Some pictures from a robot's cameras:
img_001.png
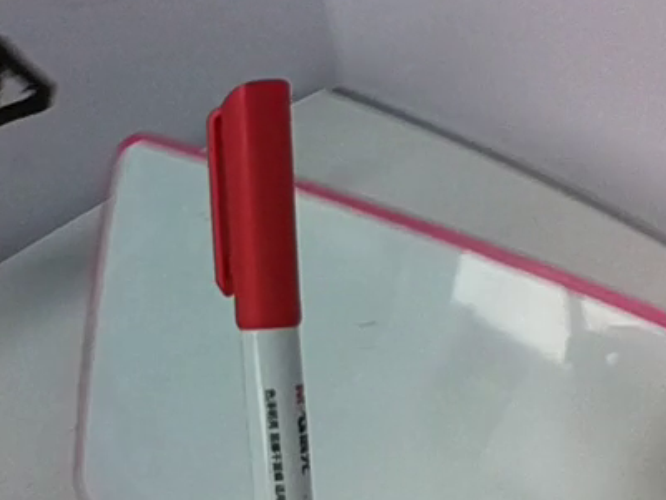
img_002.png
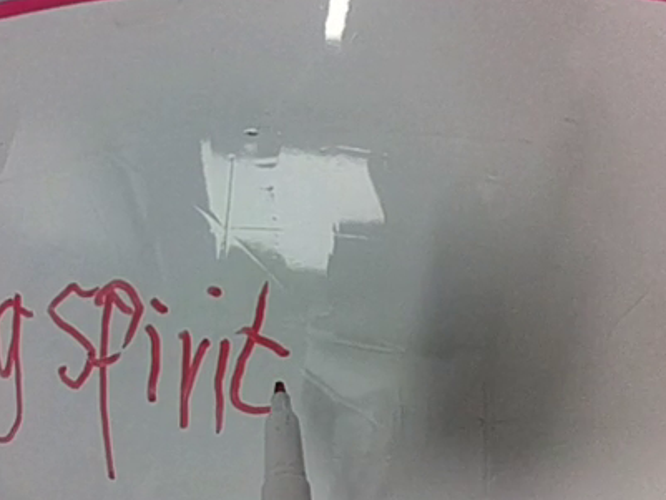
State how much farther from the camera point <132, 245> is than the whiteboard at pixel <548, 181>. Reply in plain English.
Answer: The depth gap between the whiteboard at pixel <548, 181> and the farther point <132, 245> is 22 mm.
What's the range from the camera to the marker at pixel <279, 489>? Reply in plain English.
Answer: The marker at pixel <279, 489> sits 99 mm from the camera.
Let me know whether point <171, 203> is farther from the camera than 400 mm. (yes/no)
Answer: no
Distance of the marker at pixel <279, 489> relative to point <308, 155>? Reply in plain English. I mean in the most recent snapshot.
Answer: Point <308, 155> and the marker at pixel <279, 489> are 91 mm apart.
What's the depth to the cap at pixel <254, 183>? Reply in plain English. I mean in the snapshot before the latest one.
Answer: Relative to the camera, the cap at pixel <254, 183> sits at a depth of 87 mm.
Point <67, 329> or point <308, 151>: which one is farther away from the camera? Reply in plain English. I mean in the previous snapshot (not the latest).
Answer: Comparing how far point <67, 329> and point <308, 151> are from the camera, the farther is point <308, 151>.
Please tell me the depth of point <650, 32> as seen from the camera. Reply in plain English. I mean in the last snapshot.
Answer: The distance between the lens and point <650, 32> is 135 mm.
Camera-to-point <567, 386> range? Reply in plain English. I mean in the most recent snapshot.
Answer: In camera coordinates, point <567, 386> has a depth of 160 mm.
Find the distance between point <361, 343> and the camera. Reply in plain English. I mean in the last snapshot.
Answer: The estimated depth of point <361, 343> from the camera is 166 mm.
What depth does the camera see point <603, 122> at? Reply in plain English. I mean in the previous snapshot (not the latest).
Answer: From where the picture was taken, point <603, 122> is about 570 mm away.
